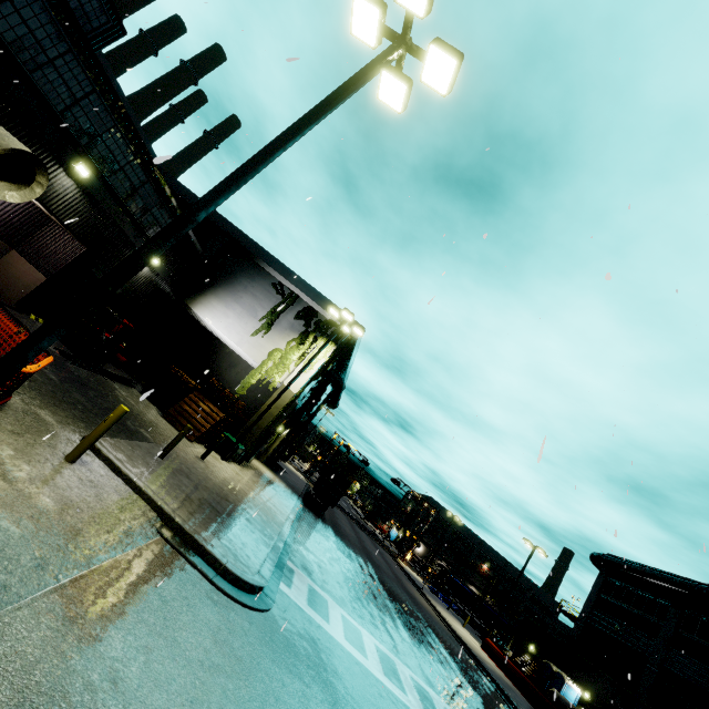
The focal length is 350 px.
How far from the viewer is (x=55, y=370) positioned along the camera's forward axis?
11.0m

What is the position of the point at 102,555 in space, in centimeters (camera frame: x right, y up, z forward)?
(-384, -306, 540)

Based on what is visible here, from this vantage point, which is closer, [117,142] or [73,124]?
[73,124]

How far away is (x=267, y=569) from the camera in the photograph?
9109 millimetres

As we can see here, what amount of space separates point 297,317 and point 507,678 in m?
30.3

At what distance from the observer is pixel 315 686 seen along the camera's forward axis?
6.69m

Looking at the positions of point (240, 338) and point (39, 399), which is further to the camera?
point (240, 338)

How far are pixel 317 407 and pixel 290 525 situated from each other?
24.6 metres

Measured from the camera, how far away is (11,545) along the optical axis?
4.20 m

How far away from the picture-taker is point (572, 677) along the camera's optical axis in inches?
1260

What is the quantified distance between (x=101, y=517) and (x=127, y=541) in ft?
2.01

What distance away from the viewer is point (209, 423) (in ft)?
56.8

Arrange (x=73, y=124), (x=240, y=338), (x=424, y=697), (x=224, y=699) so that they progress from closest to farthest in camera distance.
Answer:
(x=224, y=699) → (x=424, y=697) → (x=73, y=124) → (x=240, y=338)

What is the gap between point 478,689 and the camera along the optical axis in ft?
55.4

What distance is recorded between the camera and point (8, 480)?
5.13 meters

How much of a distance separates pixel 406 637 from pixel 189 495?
12.0 metres

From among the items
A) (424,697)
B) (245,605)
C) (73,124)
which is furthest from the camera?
(73,124)

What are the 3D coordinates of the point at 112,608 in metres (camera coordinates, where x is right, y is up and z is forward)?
(-3.20, -3.36, 4.69)

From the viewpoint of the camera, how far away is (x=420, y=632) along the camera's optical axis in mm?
18609

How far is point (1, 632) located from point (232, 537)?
6245 millimetres

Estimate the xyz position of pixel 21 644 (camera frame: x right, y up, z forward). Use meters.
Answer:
(-3.26, -2.83, 3.47)

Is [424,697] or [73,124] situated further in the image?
[73,124]

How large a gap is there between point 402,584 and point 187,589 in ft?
99.3
